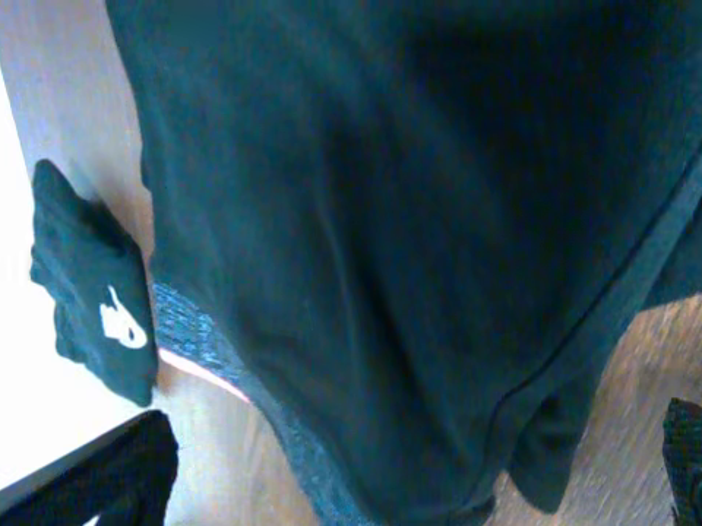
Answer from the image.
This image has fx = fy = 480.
Please find the distance between the black garment at x=420, y=190 and the gripper's fingertips. Answer in a sentence.
=> The black garment at x=420, y=190 is 2.2 inches away.
